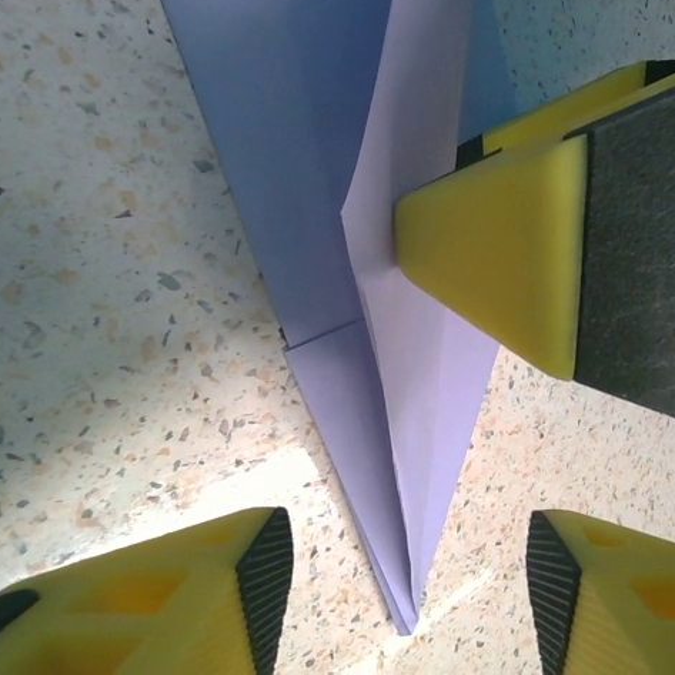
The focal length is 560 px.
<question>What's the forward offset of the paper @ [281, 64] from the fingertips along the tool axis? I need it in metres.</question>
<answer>0.075</answer>
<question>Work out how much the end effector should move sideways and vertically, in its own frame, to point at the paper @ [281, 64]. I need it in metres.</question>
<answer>0.031 left and 0.070 up</answer>
